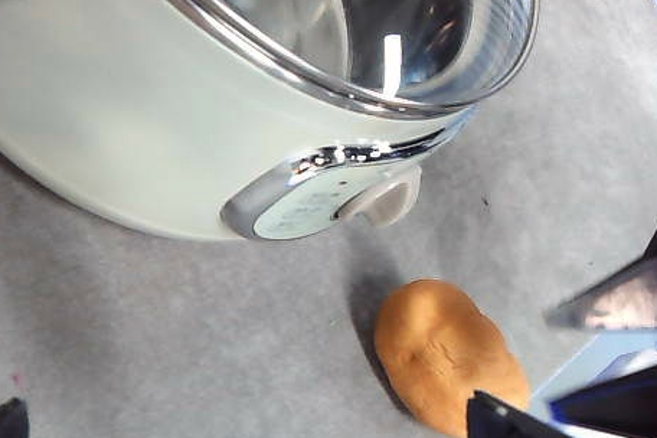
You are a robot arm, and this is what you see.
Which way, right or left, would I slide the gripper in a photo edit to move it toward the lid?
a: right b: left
a

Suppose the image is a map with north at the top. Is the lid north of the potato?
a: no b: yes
b

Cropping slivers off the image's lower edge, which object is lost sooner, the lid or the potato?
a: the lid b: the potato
b

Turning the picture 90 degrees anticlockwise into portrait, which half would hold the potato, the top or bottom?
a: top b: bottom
a

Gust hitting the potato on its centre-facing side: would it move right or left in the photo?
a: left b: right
b

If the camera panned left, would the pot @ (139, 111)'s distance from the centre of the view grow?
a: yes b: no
b

